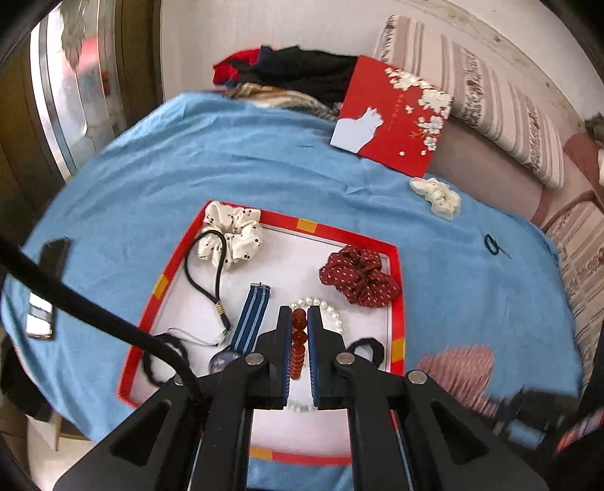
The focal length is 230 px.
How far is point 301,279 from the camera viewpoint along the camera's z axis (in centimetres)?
26.8

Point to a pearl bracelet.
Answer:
[325,304]

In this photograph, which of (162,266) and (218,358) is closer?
(218,358)

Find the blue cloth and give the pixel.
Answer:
(189,162)

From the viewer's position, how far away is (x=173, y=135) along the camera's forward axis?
41.2 cm

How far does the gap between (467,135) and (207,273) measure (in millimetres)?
705

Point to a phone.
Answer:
(54, 257)

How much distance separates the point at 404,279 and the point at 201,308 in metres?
0.265

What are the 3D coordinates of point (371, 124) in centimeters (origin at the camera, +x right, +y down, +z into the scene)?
(15.6, -28.3, 43.9)

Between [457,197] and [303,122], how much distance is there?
401mm

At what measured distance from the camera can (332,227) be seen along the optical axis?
294 mm

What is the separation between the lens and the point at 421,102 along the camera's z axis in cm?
38.4

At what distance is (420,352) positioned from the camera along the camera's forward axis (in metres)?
0.243

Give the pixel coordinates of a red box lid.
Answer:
[393, 113]

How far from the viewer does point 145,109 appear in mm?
705

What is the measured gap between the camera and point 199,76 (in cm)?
72.3

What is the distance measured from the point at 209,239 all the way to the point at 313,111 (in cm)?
47.6

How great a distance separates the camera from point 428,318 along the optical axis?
27.4 centimetres

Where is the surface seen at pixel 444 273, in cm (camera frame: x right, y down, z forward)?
(23.4, 3.2, 32.6)

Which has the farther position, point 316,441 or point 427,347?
point 427,347

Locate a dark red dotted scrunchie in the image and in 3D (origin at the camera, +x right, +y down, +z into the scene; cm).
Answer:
[359, 280], at (6.3, 2.9, 24.2)

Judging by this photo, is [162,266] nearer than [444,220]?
Yes

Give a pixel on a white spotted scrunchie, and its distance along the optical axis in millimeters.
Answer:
(236, 234), 257 millimeters
